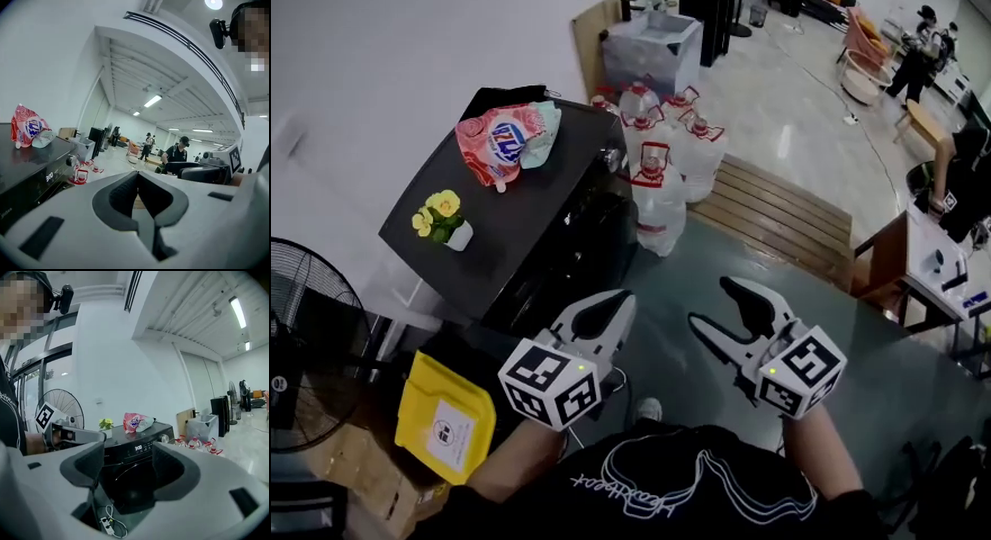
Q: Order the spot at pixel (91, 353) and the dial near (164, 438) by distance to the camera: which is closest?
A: dial near (164, 438)
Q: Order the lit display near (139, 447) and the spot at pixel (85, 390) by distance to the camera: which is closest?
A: lit display near (139, 447)
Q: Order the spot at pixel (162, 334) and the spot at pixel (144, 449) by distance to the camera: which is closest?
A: spot at pixel (144, 449)
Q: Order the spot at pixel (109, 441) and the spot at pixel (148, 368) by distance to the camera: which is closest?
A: spot at pixel (109, 441)
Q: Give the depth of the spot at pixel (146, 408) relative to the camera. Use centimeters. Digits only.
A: 133.0
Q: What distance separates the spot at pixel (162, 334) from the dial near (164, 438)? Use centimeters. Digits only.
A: 215.8
